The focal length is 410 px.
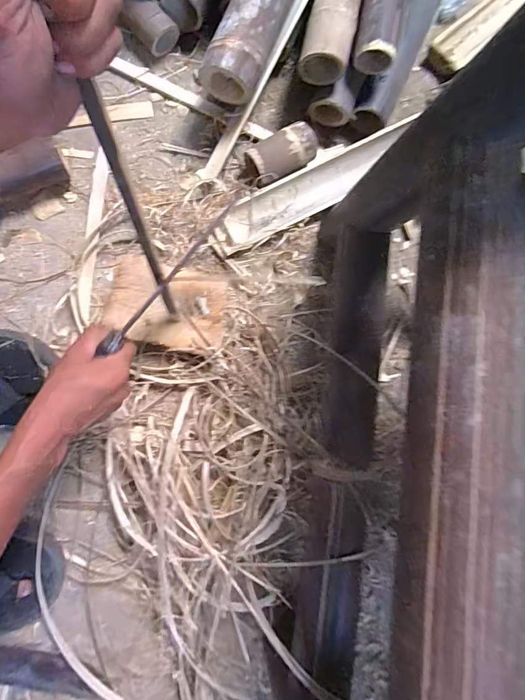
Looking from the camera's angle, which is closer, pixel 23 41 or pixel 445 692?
pixel 23 41

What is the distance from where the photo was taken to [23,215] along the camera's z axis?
545 mm

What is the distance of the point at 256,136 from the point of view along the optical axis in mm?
607

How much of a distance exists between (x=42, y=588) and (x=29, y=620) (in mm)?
45

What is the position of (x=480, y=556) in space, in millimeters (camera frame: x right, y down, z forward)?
(126, 113, 293)

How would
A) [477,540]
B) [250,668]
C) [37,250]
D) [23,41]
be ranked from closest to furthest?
1. [23,41]
2. [477,540]
3. [37,250]
4. [250,668]

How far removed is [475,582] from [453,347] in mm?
136

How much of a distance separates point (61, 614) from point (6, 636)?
0.07 meters

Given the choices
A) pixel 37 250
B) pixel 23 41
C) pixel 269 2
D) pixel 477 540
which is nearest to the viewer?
pixel 23 41

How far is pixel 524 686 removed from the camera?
312 millimetres

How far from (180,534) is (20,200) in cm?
50.8

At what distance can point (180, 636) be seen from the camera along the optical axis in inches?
23.14

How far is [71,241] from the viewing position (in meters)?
0.56

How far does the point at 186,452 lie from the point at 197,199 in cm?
37.3

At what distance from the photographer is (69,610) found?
0.59m

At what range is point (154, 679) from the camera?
0.61 meters

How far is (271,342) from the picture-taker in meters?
0.62

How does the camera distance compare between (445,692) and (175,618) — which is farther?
(175,618)

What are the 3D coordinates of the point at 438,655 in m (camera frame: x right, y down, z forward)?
(0.099, 0.169, 0.300)

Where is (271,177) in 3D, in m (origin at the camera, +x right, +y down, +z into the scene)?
(0.011, -0.266, 0.576)

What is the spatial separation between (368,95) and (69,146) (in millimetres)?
484

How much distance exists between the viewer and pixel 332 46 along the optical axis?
1.599ft
